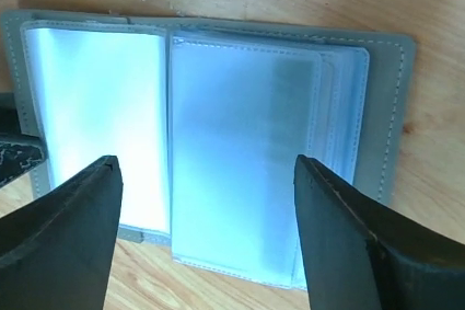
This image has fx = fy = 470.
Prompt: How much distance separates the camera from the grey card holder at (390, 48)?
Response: 15.2 cm from the camera.

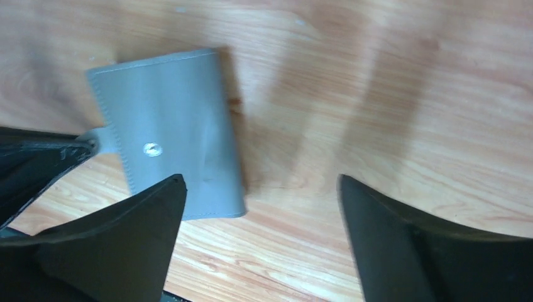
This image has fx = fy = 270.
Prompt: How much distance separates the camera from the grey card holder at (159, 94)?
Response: 15.2 cm from the camera.

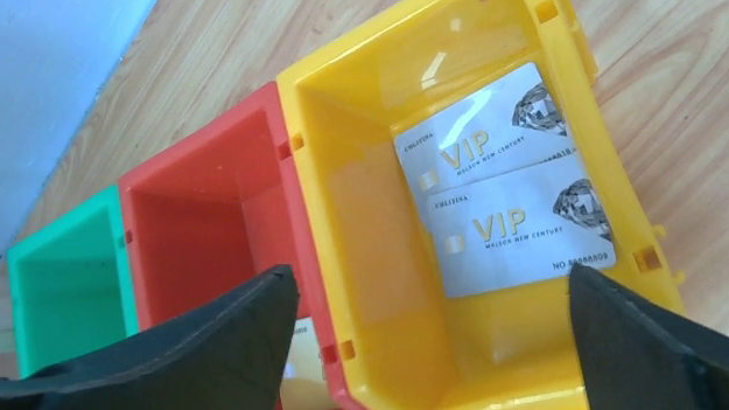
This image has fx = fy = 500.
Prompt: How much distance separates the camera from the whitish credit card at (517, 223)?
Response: 24.3 cm from the camera.

